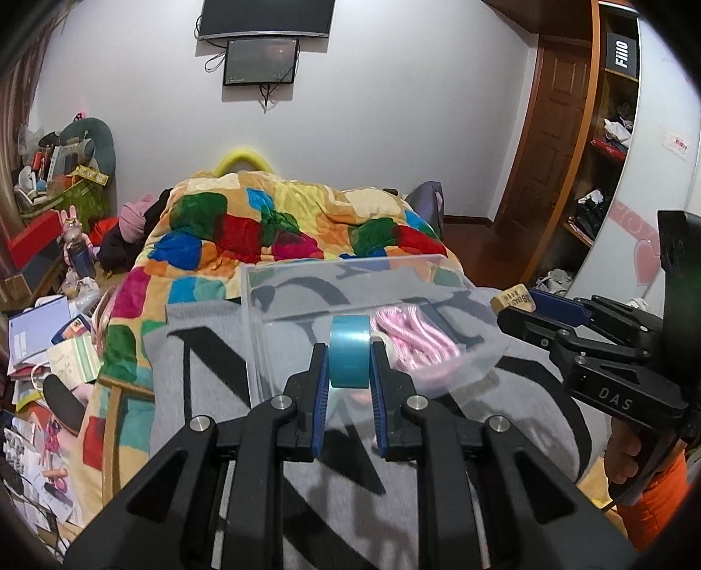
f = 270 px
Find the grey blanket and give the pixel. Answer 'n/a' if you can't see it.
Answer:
column 210, row 364
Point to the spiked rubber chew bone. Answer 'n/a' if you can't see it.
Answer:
n/a
